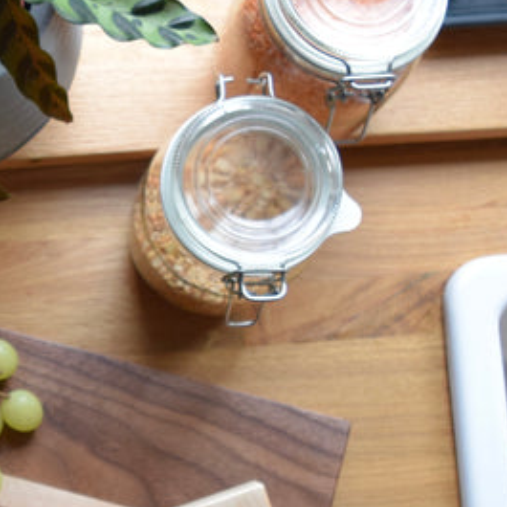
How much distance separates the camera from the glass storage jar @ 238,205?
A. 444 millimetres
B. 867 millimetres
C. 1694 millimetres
B
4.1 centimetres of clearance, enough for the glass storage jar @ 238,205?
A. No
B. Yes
A
